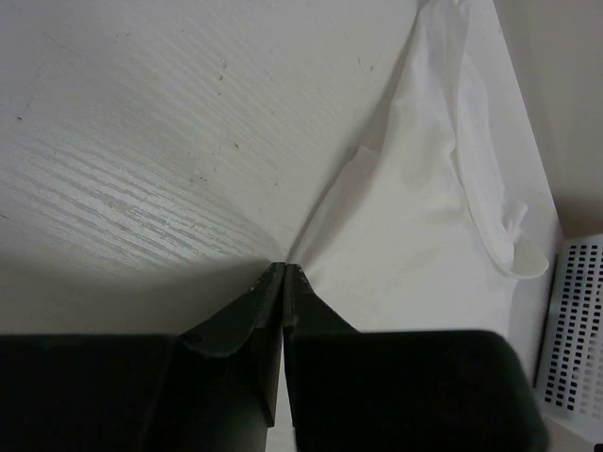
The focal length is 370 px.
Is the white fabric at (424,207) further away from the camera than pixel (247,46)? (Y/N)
Y

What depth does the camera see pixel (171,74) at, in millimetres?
115 millimetres

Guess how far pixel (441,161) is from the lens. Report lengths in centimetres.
24.4 centimetres

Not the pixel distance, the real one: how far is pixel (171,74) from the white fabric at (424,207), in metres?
0.177 metres

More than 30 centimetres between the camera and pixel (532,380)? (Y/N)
Y

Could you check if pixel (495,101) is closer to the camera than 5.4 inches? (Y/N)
N

